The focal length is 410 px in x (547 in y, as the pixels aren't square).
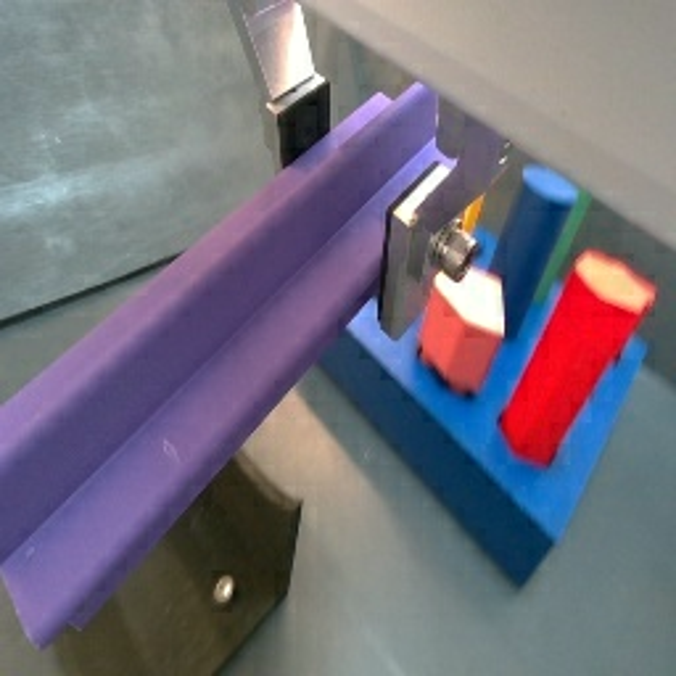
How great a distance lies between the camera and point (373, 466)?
31.6 centimetres

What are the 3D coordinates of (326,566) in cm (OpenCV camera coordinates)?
(-0.3, 11.1, 26.5)

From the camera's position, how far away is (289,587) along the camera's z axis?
0.803 ft

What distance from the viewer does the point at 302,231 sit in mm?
134

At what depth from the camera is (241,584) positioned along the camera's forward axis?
0.795 feet

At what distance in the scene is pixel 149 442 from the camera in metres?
0.109

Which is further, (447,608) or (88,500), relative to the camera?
(447,608)

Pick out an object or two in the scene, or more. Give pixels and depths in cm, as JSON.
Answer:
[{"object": "prism", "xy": [212, 371], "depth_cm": 11.9}]

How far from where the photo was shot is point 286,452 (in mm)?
310

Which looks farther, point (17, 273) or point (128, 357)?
point (17, 273)

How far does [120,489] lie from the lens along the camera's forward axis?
10.3 cm

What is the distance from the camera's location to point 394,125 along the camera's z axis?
6.01 inches

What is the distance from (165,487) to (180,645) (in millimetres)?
155

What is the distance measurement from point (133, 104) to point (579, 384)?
42.9cm

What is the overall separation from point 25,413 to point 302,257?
0.268ft

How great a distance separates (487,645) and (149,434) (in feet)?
0.777

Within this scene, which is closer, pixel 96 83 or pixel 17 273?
pixel 17 273

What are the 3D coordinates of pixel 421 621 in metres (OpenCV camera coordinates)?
(0.056, 0.132, 0.254)
